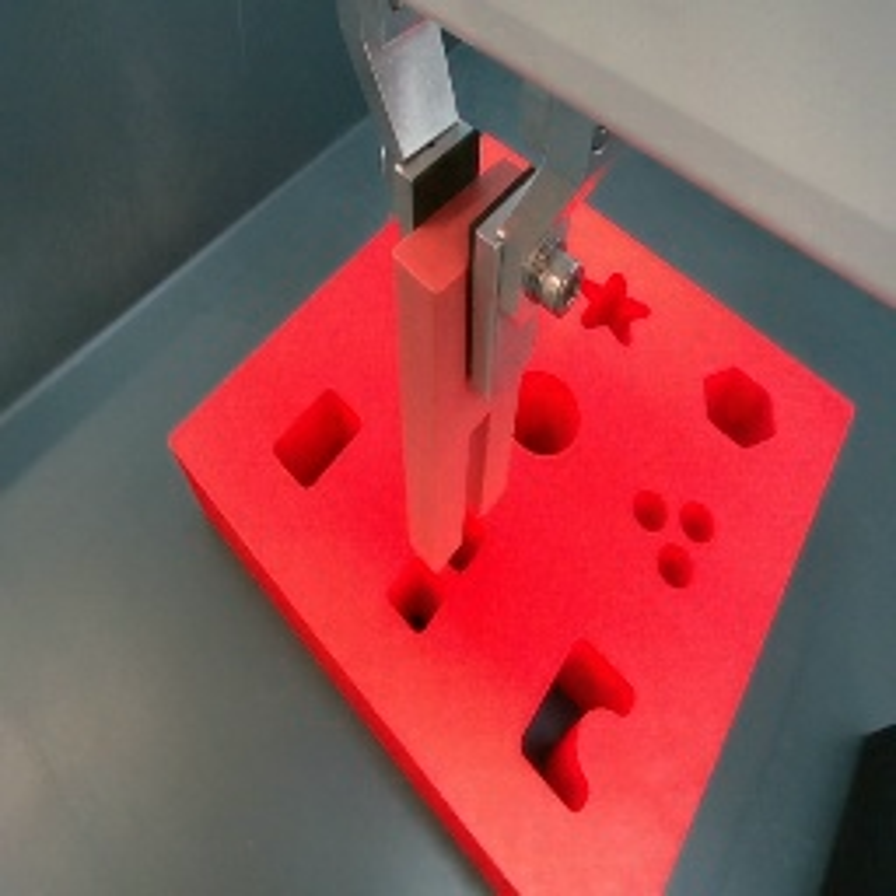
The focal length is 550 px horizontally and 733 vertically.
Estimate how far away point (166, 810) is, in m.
0.22
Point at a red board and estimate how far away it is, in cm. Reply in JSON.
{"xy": [565, 694], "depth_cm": 24.4}
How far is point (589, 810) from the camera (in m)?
0.18
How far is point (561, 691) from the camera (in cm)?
24.5
